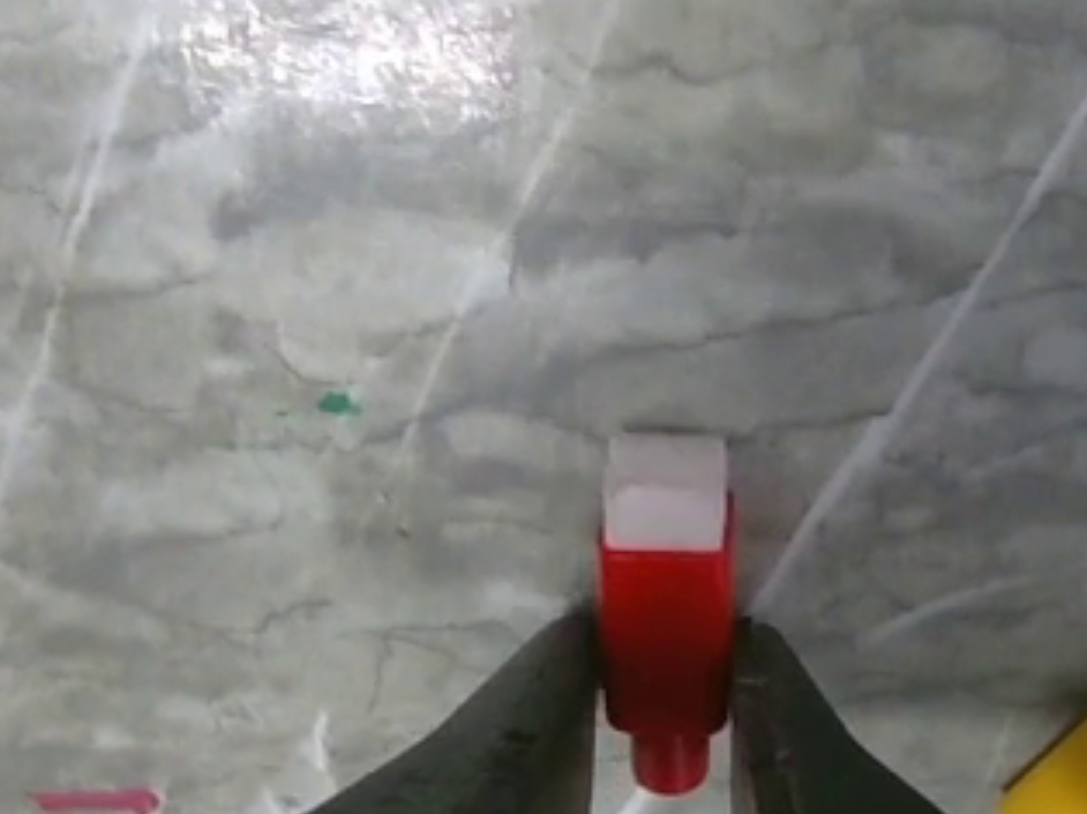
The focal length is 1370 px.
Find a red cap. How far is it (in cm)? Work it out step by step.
Position in the image: (666, 600)
Endpoints: (600, 614), (732, 614)
Size in the image = 732 − 600 = 132 px
True size ≈ 1.3 cm
Depth = focal length × true size ÷ size in the image = 1370 × 1.3 ÷ 132 = 13.5 cm
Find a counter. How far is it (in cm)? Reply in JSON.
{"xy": [91, 185], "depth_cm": 12.3}
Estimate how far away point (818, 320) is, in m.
0.13
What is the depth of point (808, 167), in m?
0.12
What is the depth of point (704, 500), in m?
0.13
